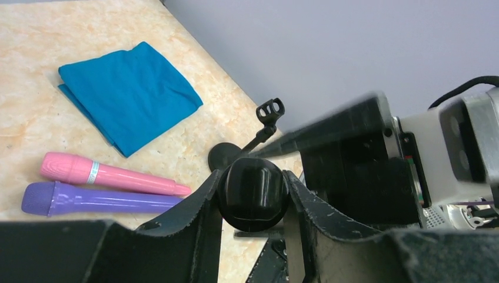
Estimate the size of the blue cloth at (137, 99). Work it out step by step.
True size ≈ 19.8 cm
Edges: (98, 57), (166, 130)
Size in the image = √((166 − 98)² + (130 − 57)²) = 100 px
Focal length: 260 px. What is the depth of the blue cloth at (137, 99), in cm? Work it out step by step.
Distance = focal length × true size / size in the image = 260 × 19.8 / 100 = 51.5 cm
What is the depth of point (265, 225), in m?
0.108
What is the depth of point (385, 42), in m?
0.629
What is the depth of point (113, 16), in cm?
63.1
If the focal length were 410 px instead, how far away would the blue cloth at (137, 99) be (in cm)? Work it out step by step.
Distance = focal length × true size / size in the image = 410 × 19.8 / 100 = 81.2 cm
